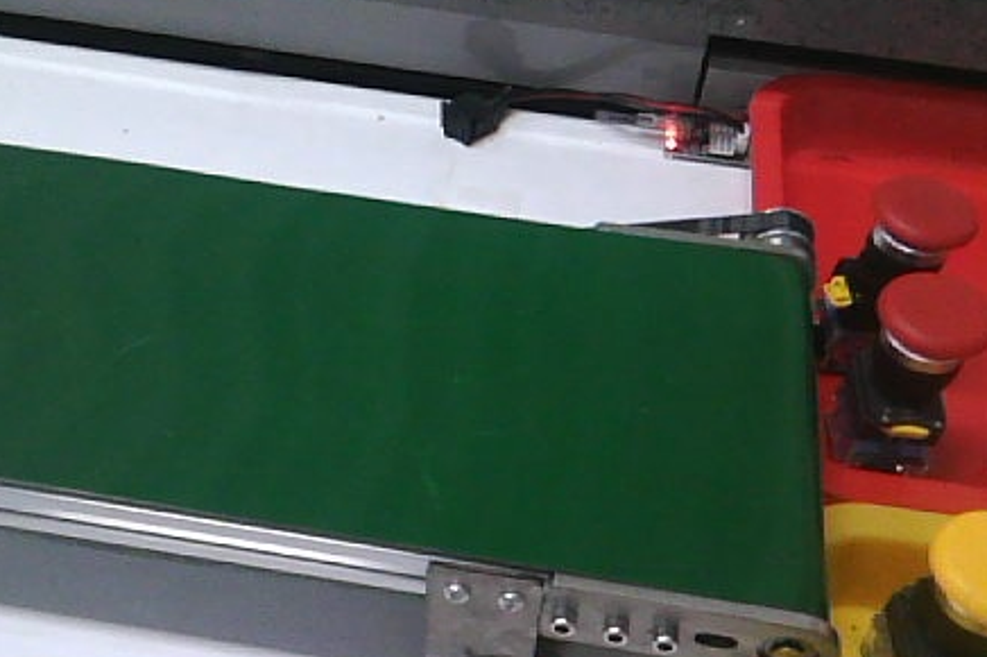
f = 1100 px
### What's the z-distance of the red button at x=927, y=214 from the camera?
40.1 centimetres

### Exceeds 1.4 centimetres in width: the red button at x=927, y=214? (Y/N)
Y

